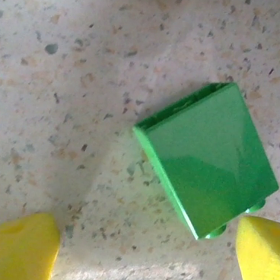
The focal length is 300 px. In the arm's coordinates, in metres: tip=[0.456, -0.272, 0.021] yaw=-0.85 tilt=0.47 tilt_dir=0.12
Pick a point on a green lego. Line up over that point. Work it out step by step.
Green lego: at (209, 160)
Going straight down, the gripper lands at: (138, 221)
Error right in the picture ≈ 0.018 m
Error up in the picture ≈ 0.023 m
Picture right, in the arm's axes = (cos(yaw), sin(yaw)) = (cos(-0.85), sin(-0.85)) = (0.660, -0.751)
Picture up, in the arm's axes = (-sin(yaw), cos(yaw)) = (0.751, 0.660)
Move = error right × picture right + error up × picture up = 0.018 × (0.660, -0.751) + 0.023 × (0.751, 0.660) = (0.029, 0.002) m
Goal = tip + move = (0.456, -0.272) + (0.029, 0.002) = (0.485, -0.270) m
Distance to move = √(0.029² + 0.002²) = 0.029 m
Lined up before the move (within 0.02 m)? 0.029 ≥ 0.02, so no
